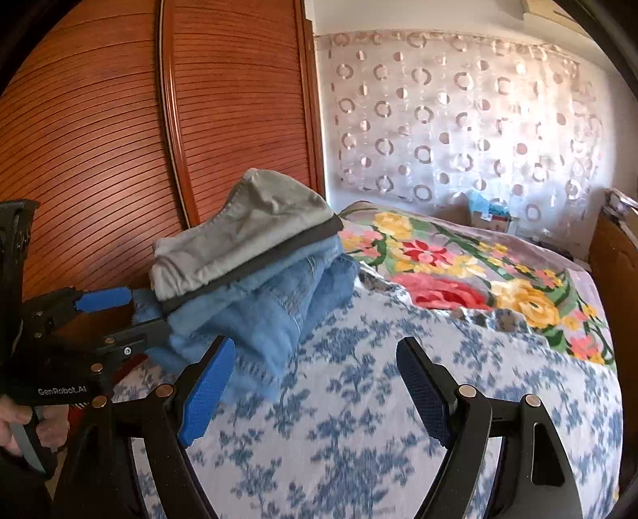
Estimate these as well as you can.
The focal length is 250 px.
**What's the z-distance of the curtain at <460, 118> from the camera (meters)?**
1.413m

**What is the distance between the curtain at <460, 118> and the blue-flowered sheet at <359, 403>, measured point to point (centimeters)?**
194.8cm

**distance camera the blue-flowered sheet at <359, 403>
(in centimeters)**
22.6cm

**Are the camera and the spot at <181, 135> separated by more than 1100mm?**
nope

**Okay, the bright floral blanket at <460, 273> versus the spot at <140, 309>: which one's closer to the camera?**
the spot at <140, 309>

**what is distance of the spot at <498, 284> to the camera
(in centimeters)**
77.0cm

